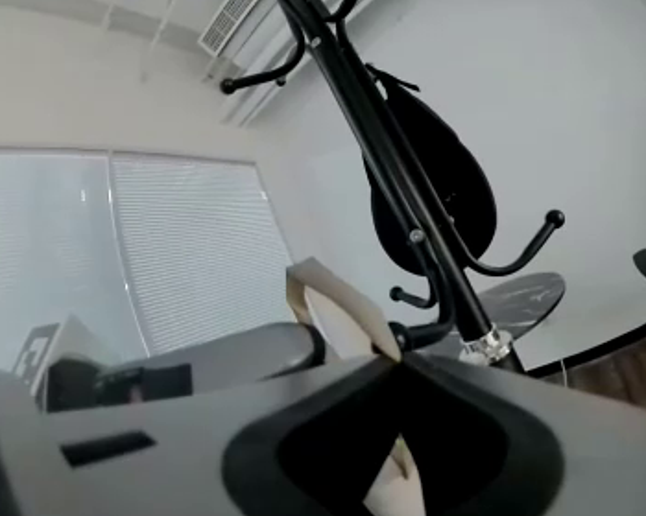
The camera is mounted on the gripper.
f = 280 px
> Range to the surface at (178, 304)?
Approximately 152.2 cm.
